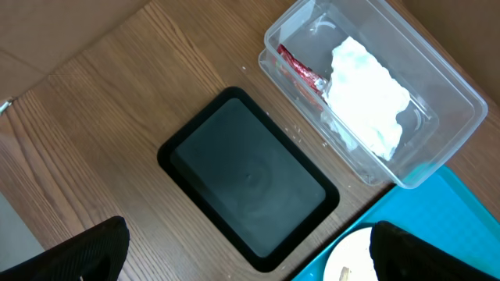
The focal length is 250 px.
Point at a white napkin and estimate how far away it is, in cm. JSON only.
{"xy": [367, 97], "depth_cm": 44.6}
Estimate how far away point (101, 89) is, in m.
0.460
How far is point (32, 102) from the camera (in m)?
0.452
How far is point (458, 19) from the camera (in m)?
0.445
